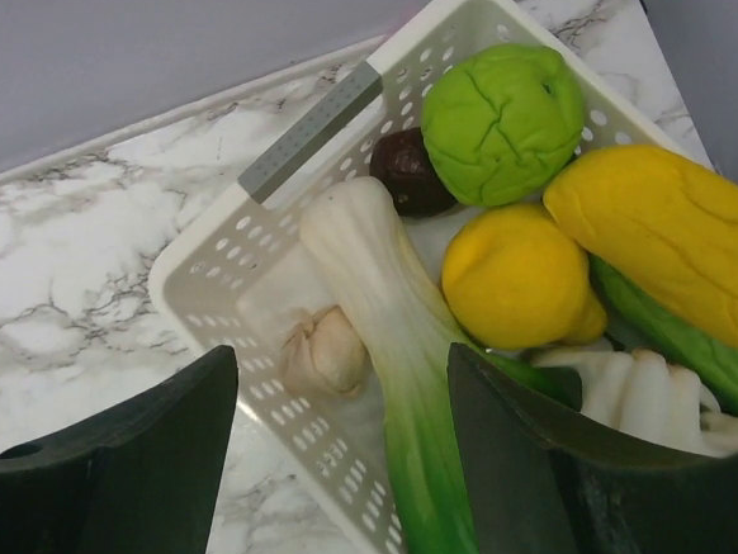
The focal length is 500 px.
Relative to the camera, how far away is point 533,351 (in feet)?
0.813

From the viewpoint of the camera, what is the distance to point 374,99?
0.241 m

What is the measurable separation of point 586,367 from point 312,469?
122 millimetres

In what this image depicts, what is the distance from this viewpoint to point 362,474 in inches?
9.74

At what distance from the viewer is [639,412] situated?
16.6 centimetres

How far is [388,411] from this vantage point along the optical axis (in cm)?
23.6

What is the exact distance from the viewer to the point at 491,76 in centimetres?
20.3

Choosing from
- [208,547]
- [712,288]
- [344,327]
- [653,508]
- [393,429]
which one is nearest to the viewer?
[653,508]

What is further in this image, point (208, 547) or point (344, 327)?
point (208, 547)

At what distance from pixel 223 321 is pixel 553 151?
0.177 metres

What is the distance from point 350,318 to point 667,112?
0.226 metres

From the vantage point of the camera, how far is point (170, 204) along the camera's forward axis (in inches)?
12.36

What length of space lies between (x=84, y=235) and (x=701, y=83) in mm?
400

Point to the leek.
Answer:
[383, 312]

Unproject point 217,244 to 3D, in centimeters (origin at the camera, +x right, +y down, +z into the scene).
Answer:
(-7.0, -1.5, 23.0)

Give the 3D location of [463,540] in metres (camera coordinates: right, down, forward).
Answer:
(0.039, 0.108, 0.201)

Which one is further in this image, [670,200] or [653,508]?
[670,200]

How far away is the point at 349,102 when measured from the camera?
22.3cm
